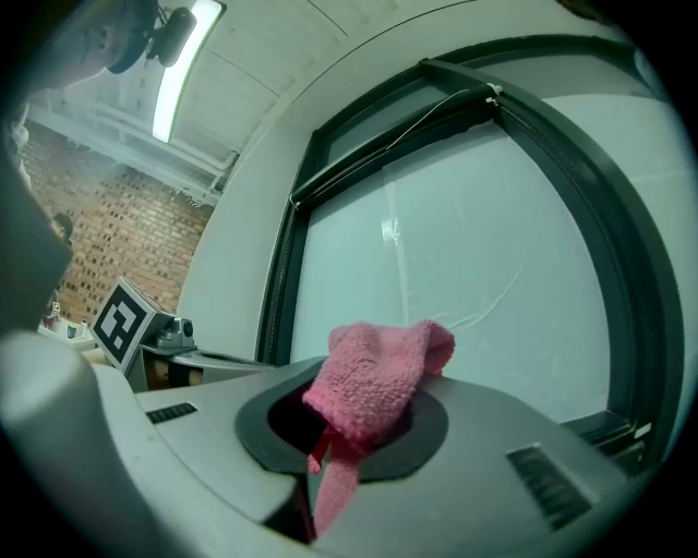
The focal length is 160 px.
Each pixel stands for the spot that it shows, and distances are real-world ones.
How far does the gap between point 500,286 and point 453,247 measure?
0.122m

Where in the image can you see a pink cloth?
(375, 371)

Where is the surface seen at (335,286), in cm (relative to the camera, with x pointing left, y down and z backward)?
(3.5, 2.8, -49.8)

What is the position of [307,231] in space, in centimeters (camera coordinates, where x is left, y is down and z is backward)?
(17.9, -20.4, -71.2)

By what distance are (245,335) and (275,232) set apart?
439 millimetres

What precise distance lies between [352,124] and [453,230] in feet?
4.118

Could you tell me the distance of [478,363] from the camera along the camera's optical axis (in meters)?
0.221

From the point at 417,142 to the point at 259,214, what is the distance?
26.11 inches

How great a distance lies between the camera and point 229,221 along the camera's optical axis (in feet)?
1.739

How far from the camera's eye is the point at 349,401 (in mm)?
64

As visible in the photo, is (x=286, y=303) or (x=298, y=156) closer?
(x=286, y=303)

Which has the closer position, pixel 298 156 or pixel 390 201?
pixel 390 201

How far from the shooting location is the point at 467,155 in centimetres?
33.4

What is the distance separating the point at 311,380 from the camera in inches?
2.94

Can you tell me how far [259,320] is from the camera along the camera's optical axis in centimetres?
55.0

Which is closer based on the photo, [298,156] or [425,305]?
[425,305]

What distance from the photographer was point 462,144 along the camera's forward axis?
349 millimetres

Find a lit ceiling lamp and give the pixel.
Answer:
[184, 57]

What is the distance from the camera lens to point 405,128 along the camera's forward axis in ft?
1.241

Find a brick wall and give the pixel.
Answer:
[125, 245]
